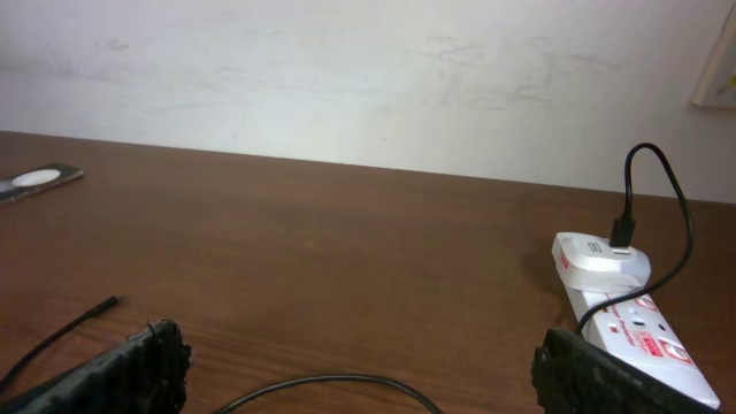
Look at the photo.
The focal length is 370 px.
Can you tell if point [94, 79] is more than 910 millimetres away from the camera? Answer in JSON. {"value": false}
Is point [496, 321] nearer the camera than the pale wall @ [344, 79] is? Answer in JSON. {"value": true}
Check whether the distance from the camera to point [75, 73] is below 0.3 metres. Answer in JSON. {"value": false}
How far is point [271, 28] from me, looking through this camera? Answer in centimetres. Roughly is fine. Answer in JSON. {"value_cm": 57}
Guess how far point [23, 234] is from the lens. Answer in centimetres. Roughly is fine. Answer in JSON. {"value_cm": 44}
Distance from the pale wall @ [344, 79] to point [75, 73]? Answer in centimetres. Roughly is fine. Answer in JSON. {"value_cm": 49}
